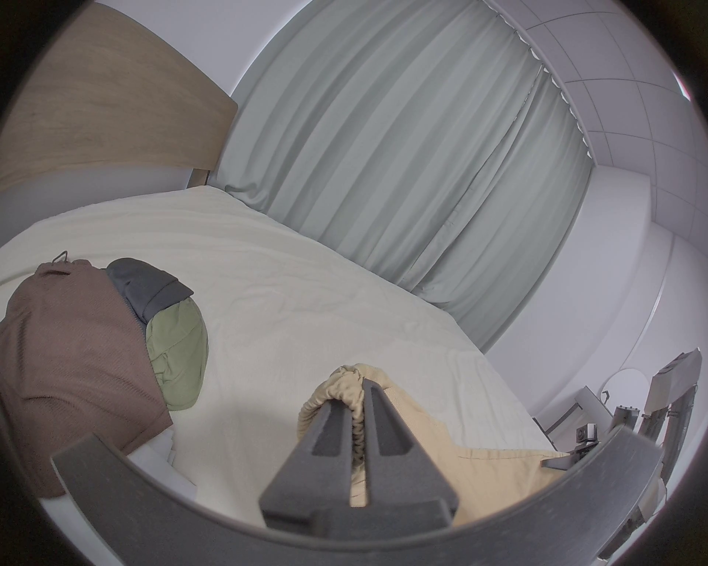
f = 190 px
Q1. How far into the scene is point column 476, row 176, counting from the camera (centimeters)? Return JSON.
A1. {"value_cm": 103.2}

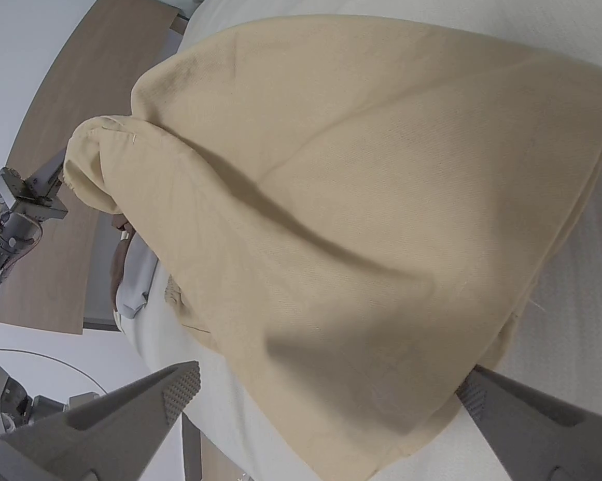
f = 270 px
Q2. How far into the scene is point column 329, row 462, counting from the camera (centimeters)? Return JSON.
A2. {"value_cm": 10.1}

